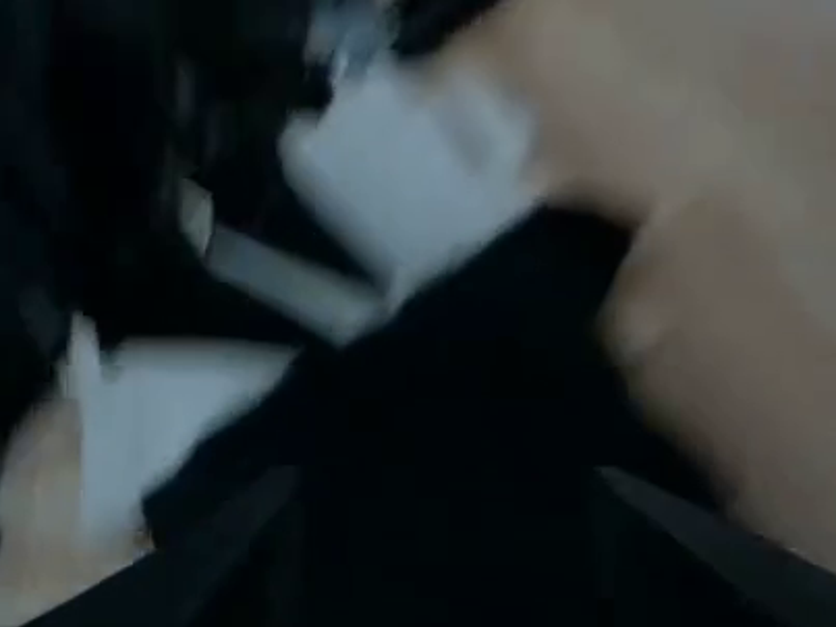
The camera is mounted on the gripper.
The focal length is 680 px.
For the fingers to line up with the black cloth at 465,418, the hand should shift 1 inch to the right.
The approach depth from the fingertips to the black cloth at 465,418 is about 7 inches.
